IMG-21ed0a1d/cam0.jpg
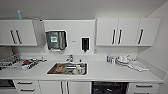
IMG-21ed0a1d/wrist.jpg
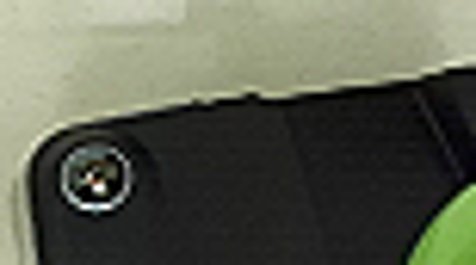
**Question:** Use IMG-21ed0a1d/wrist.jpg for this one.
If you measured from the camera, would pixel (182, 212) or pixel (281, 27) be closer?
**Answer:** Pixel (182, 212), I think.

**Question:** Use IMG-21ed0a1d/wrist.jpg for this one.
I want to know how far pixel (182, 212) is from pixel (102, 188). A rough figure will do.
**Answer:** I get 7 centimetres.

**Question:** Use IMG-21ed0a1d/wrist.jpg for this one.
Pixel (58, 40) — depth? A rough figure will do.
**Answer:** Estimated at 85 centimetres.

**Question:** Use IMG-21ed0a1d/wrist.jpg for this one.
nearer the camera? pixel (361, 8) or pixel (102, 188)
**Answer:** It looks like pixel (102, 188) is nearer.

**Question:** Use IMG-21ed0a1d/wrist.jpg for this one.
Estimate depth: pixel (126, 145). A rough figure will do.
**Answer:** 48 centimetres from the camera.

